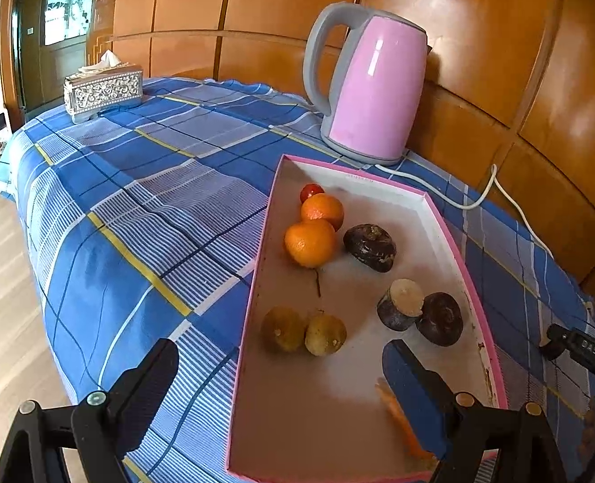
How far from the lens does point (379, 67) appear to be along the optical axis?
1.047 ft

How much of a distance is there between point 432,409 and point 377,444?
9.7 cm

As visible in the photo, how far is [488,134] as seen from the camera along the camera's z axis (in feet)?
1.41

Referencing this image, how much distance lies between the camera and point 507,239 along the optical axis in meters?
0.39

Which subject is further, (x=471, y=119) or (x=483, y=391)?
(x=471, y=119)

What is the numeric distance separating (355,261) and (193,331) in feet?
0.48

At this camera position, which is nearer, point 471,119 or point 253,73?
point 471,119

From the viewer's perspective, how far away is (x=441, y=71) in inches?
16.47

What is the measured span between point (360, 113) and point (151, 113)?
1.288 ft

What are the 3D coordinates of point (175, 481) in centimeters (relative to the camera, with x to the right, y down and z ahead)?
(-8.6, 17.2, 12.6)

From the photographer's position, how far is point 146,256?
0.20 meters

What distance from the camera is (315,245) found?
0.662 feet

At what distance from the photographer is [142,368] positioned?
7.7 cm

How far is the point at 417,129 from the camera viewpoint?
20.13 inches

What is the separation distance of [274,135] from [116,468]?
449 mm

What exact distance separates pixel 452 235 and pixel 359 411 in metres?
0.27

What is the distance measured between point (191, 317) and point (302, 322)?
75 mm

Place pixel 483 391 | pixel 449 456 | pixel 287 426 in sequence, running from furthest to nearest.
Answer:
pixel 483 391 > pixel 287 426 > pixel 449 456

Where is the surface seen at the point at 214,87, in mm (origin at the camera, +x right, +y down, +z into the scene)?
(-213, -417, 626)

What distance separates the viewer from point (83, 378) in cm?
16.6

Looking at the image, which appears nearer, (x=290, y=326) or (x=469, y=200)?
(x=290, y=326)

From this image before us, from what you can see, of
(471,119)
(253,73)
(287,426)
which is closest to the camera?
(287,426)

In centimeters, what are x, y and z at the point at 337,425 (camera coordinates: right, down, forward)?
(2.5, 10.8, 13.5)
